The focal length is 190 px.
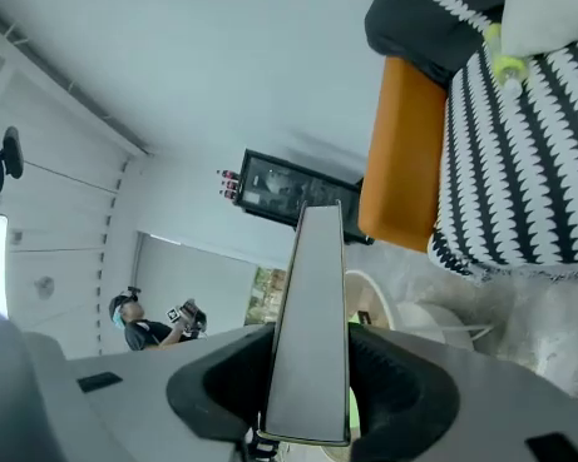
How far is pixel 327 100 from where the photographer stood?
2.777 feet

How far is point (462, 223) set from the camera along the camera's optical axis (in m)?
0.298

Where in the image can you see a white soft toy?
(549,5)

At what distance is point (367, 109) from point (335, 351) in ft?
3.485

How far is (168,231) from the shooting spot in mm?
2235

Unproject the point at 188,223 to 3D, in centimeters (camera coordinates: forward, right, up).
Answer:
(224.5, -123.9, 9.3)

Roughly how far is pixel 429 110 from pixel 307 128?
2.854 ft

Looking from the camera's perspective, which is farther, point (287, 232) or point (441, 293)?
point (287, 232)

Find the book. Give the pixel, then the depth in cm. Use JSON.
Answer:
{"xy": [311, 323], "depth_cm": 10.1}

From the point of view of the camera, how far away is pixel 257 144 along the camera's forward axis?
1541 millimetres

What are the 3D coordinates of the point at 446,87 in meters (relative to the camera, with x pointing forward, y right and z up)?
(0.376, 0.463, 0.447)

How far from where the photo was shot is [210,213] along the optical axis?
7.382 ft

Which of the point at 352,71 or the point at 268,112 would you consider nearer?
the point at 352,71

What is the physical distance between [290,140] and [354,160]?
52.0 cm

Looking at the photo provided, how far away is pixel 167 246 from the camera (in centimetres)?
232.8

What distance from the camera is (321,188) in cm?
122.6

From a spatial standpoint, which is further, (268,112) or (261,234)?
(261,234)

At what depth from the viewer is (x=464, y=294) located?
1.658 feet

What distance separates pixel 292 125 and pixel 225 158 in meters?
1.157
